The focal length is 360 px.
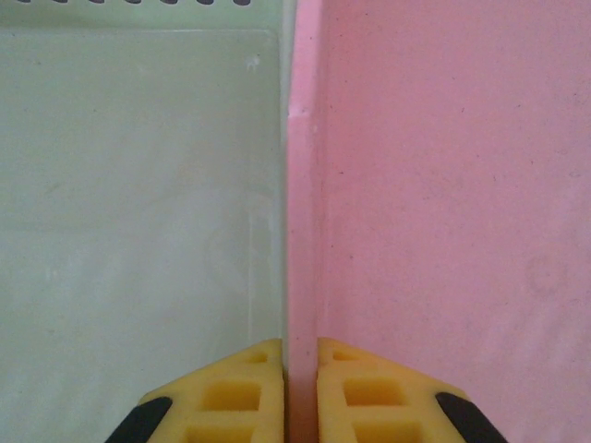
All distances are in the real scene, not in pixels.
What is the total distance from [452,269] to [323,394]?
0.105 m

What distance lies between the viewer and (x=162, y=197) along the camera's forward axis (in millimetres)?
152

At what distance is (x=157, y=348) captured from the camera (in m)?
0.149

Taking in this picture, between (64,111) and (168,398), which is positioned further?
(64,111)

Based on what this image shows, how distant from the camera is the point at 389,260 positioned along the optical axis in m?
0.149

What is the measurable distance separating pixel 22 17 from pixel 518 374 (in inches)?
9.96

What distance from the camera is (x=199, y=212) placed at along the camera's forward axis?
15.1 cm

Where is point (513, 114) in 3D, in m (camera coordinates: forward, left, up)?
(0.154, -0.093, 0.045)

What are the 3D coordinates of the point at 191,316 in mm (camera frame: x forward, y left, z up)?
(150, 45, -41)

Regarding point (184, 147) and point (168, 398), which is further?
point (184, 147)

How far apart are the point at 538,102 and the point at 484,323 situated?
0.098 meters

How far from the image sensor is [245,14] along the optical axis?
147 millimetres

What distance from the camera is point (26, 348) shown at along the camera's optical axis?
0.149 meters

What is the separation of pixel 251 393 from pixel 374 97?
12.8 cm

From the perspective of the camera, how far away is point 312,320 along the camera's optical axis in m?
0.072

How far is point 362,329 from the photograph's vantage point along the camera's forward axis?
14.7 cm

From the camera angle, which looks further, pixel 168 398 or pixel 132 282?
pixel 132 282
